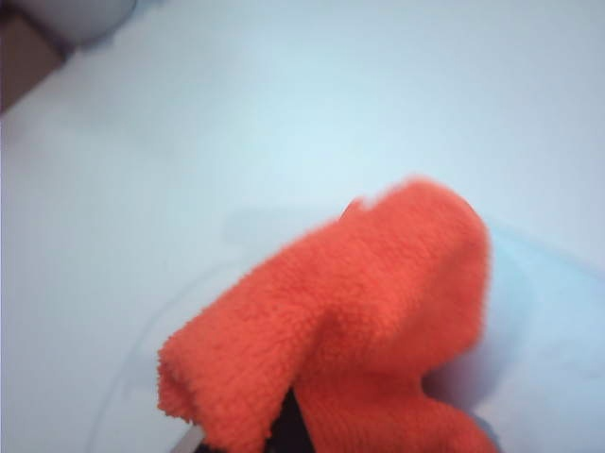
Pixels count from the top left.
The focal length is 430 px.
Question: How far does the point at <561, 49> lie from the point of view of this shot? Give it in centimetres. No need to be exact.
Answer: 27 cm

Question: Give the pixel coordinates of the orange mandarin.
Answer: No orange mandarin in view

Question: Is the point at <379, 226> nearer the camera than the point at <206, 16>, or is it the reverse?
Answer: The point at <379, 226>

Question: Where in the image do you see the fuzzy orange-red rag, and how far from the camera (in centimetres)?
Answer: <364, 310>, 12 cm

